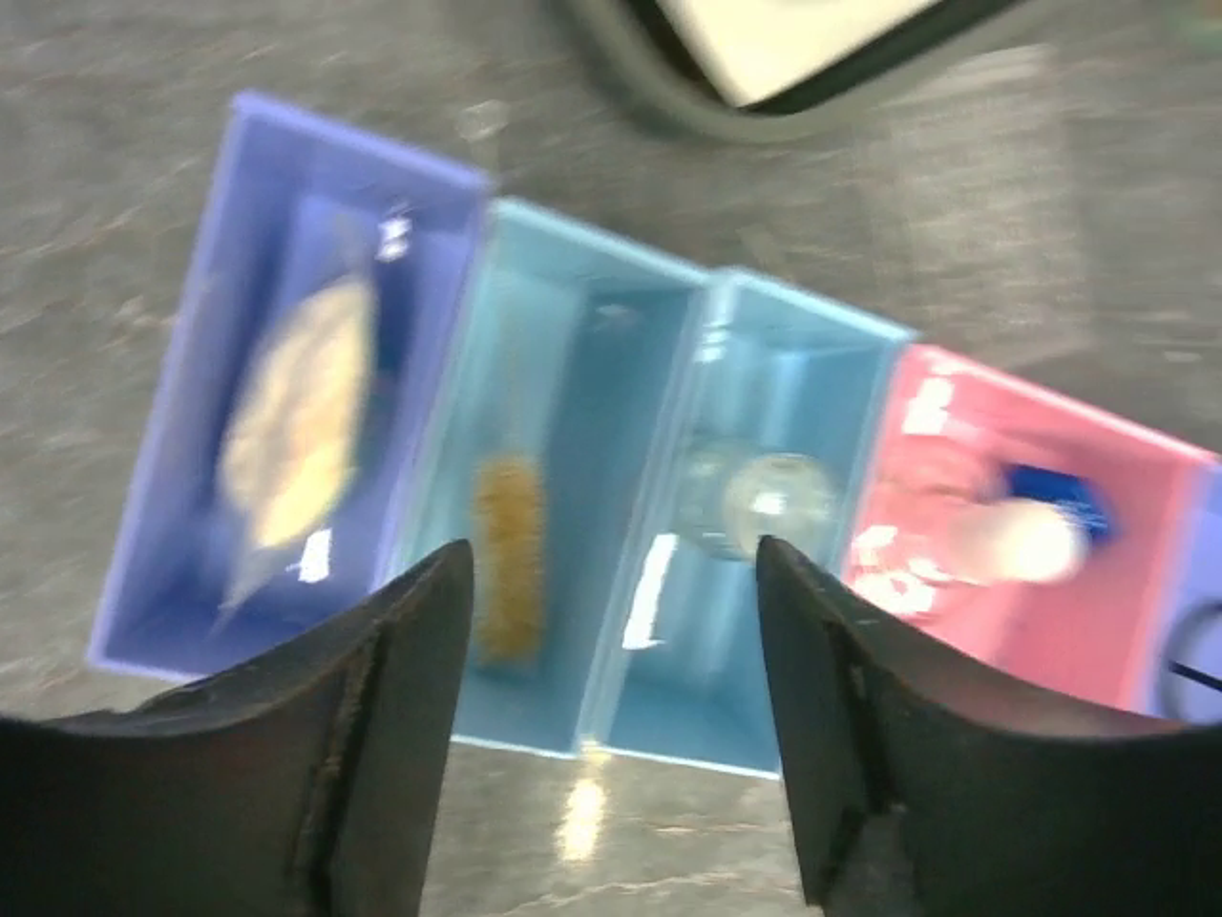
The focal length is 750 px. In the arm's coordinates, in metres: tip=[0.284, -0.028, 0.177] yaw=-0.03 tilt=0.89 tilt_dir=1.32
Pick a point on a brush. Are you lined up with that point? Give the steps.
Brush: at (510, 497)
Going straight down, the gripper lands at: (528, 506)
Offset right in the picture ≈ -0.006 m
Offset up in the picture ≈ 0.004 m
Picture right, in the arm's axes = (cos(yaw), sin(yaw)) = (cos(-0.03), sin(-0.03)) = (1.000, -0.030)
Picture up, in the arm's axes = (-sin(yaw), cos(yaw)) = (0.030, 1.000)
Move = offset right * picture right + offset up * picture up = -0.006 * (1.000, -0.030) + 0.004 * (0.030, 1.000) = (-0.006, 0.004) m
Goal = tip + move = (0.284, -0.028) + (-0.006, 0.004) = (0.278, -0.024) m
Distance to move = sqrt((-0.006)^2 + 0.004^2) = 0.007 m
Lined up (within 0.02 m)? 0.007 < 0.02, so yes
